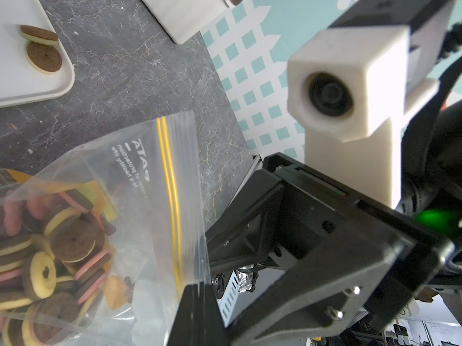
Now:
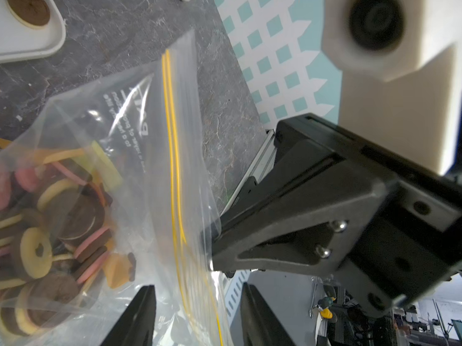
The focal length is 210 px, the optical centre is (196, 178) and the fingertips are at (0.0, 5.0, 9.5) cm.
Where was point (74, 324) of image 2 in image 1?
[70, 344]
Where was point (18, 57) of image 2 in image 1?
[33, 99]
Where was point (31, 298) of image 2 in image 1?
[36, 317]
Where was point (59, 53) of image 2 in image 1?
[67, 94]
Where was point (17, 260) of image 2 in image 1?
[28, 282]
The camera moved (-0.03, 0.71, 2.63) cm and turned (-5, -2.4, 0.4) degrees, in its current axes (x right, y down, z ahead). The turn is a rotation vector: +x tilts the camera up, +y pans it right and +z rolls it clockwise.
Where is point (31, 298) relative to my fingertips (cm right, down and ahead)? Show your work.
In image 1: (36, 317)
Lens distortion: small
Corrected for the turn = (36, 317) rotated by (5, 2.4, -0.4) degrees = (58, 289)
Disparity in x = 58 - 31 = 27 px
Pixels from centre = 58 - 196 = -138 px
Depth = (focal length * move right - pixels from centre * move ahead) / disparity = (210 * (-0.03) - (-138) * 2.63) / 27 = (-6.3 - (-362.94)) / 27 = 356.64 / 27 = 13.2 cm
Right of the camera ~ -10.5 cm
Down from the camera ~ 7.1 cm
Offset = (right, down, depth) - fingertips = (-10.5, 7.1, 13.2) - (0.0, 5.0, 9.5) = (-10.5, 2.1, 3.7) cm
Between the fingers? no
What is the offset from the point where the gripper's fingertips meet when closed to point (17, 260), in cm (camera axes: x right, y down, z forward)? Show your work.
In image 1: (28, 282)
Lens distortion: small
Corrected for the turn = (28, 282) rotated by (5, 2.4, -0.4) degrees = (48, 258)
Disparity in x = 48 - 17 = 31 px
Pixels from centre = 48 - 196 = -148 px
Depth = (focal length * move right - pixels from centre * move ahead) / disparity = (210 * (-0.03) - (-148) * 2.63) / 31 = (-6.3 - (-389.24)) / 31 = 382.94 / 31 = 12.4 cm
Right of the camera ~ -10.6 cm
Down from the camera ~ 4.5 cm
Offset = (right, down, depth) - fingertips = (-10.6, 4.5, 12.4) - (0.0, 5.0, 9.5) = (-10.6, -0.5, 2.9) cm
Between the fingers? no
